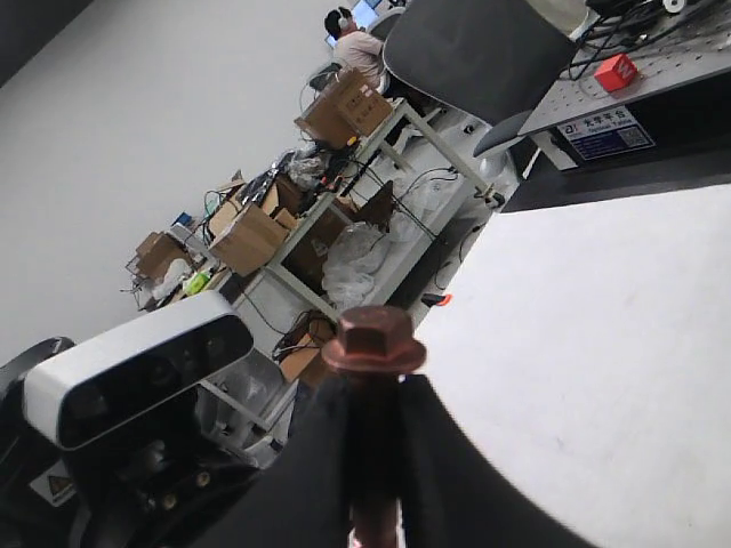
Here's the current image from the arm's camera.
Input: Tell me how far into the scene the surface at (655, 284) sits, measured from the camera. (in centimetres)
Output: Depth: 51.8 centimetres.
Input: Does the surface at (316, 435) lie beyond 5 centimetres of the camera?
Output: yep
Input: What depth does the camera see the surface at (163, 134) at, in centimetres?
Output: I'd say 429.5 centimetres.
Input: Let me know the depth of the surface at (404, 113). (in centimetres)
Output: Somewhere near 279.6 centimetres.
